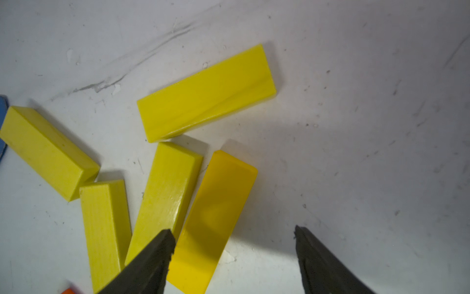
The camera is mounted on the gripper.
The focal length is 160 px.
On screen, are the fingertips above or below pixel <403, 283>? Above.
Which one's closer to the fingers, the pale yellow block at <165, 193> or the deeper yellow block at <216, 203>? The deeper yellow block.
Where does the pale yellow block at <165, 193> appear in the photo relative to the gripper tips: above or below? Above.
